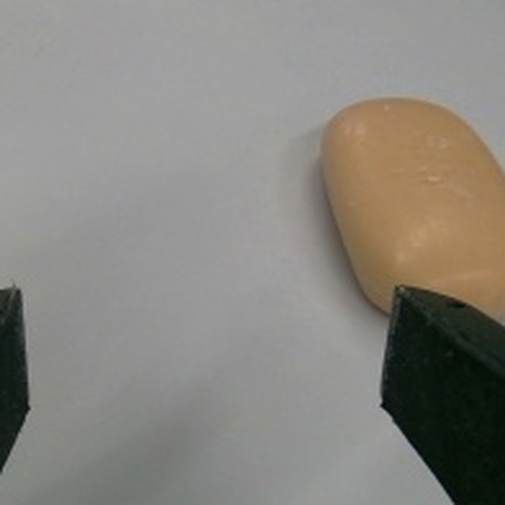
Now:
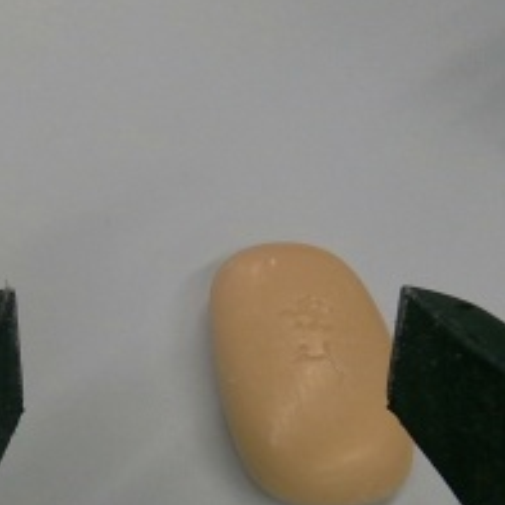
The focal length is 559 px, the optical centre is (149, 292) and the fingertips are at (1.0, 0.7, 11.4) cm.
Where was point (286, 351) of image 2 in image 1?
[406, 176]
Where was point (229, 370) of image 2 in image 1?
[348, 196]
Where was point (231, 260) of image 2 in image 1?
[342, 112]
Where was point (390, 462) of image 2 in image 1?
out of view
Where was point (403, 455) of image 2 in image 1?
out of view
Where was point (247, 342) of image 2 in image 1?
[365, 171]
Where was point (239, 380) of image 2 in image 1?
[359, 203]
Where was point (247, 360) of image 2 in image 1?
[366, 185]
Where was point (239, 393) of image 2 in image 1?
[359, 214]
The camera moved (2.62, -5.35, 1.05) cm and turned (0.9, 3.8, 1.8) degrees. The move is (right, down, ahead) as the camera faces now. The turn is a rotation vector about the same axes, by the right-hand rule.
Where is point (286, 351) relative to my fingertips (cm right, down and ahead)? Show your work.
Same point in image 1: (406, 176)
Lens distortion: small
With the camera's turn undone = (406, 176) rotated by (-0.9, -3.8, -1.8) degrees = (358, 181)
Parallax in y = 181 − 351 = -170 px
Pixels from centre = 181 − 292 = -111 px
Depth = (focal length × move down − pixels from centre × move ahead) ÷ parallax = (559 × (-5.35) − (-111) × 1.05) ÷ (-170) = (-2990.65 − (-116.55)) ÷ (-170) = -2874.1 ÷ (-170) = 16.9 cm
Right of the camera = (x − centre x) × depth ÷ focal length = (286 − 149) × 16.9 ÷ 559 = 4.1 cm
Down from the camera = (y − centre y) × depth ÷ focal length = (351 − 292) × 16.9 ÷ 559 = 1.8 cm
From the fingertips = (right, down, depth) − fingertips = (4.1, 1.8, 16.9) − (1.0, 0.7, 11.4) = (3.1, 1.1, 5.5) cm
Would closing now pinch that exact spot? no
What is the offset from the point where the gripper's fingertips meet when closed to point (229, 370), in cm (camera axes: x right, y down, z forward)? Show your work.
Same point in image 1: (348, 196)
Lens distortion: small
With the camera's turn undone = (348, 196) rotated by (-0.9, -3.8, -1.8) degrees = (304, 201)
Parallax in y = 201 − 370 = -169 px
Pixels from centre = 201 − 292 = -91 px
Depth = (focal length × move down − pixels from centre × move ahead) ÷ parallax = (559 × (-5.35) − (-91) × 1.05) ÷ (-169) = (-2990.65 − (-95.55)) ÷ (-169) = -2895.1 ÷ (-169) = 17.1 cm
Right of the camera = (x − centre x) × depth ÷ focal length = (229 − 149) × 17.1 ÷ 559 = 2.4 cm
Down from the camera = (y − centre y) × depth ÷ focal length = (370 − 292) × 17.1 ÷ 559 = 2.4 cm
From the fingertips = (right, down, depth) − fingertips = (2.4, 2.4, 17.1) − (1.0, 0.7, 11.4) = (1.4, 1.7, 5.7) cm
Would closing now pinch that exact spot? no
